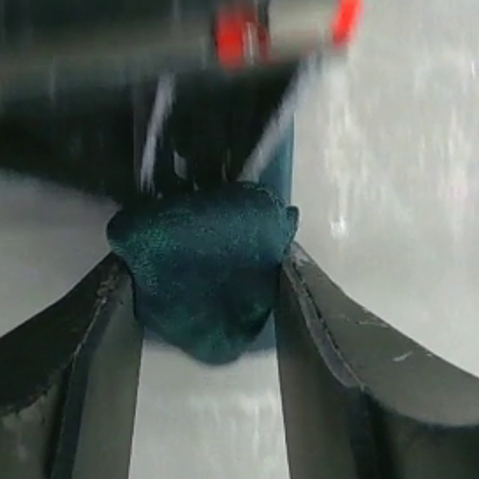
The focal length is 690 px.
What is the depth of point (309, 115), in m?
0.18
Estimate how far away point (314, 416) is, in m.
0.09
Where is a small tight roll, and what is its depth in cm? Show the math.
Location: (203, 275)
Edges: (197, 189), (220, 363)
Apparent size = sqrt((220 - 197)**2 + (363 - 189)**2) = 176 px
Real size ~ 3.8 cm
Distance from the camera = focal length * real size / apparent size = 690 * 3.8 / 176 = 14.9 cm
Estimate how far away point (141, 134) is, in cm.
13.1
